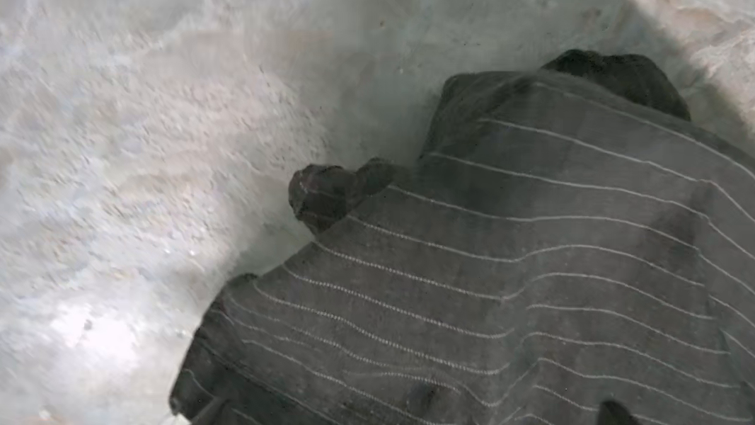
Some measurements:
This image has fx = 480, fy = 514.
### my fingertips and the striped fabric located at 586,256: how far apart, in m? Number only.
0.097

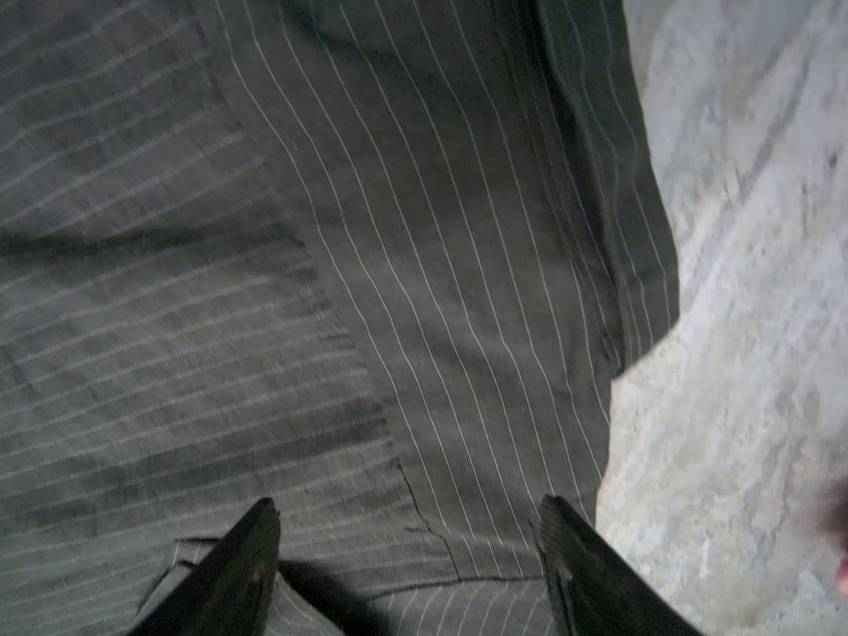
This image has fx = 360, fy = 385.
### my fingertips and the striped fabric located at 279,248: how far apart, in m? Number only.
0.119

